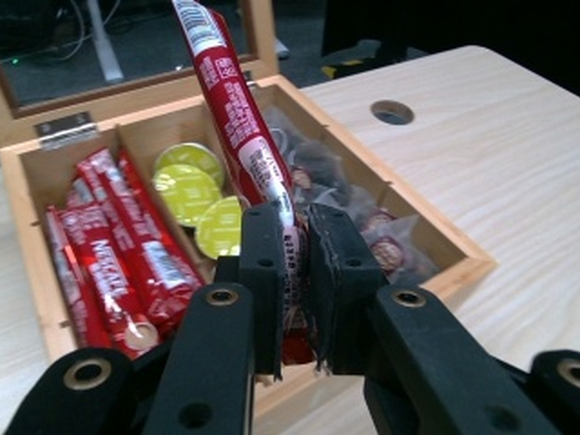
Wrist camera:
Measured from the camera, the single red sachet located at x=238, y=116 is 0.129 metres away.
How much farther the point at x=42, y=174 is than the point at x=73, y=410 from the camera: 0.213 metres.
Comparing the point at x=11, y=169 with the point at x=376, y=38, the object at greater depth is the point at x=376, y=38.
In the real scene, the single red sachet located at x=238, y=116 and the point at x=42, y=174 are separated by 0.205 metres, point to point.
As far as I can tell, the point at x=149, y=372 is 0.065 metres from the camera.
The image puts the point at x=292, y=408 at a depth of 0.191 metres.
